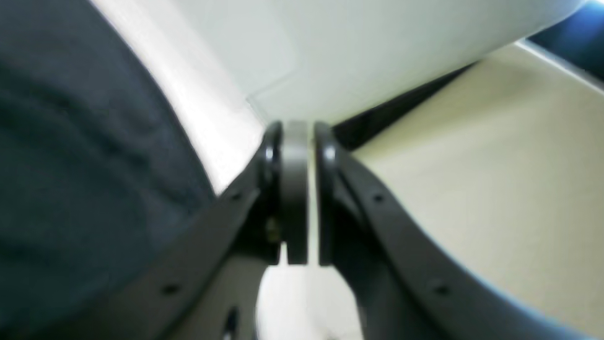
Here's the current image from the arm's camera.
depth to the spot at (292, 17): 42.6cm
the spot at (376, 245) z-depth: 6.8cm
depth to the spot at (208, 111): 36.5cm
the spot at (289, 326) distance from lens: 35.9cm
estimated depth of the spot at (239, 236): 7.2cm
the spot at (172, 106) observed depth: 29.8cm
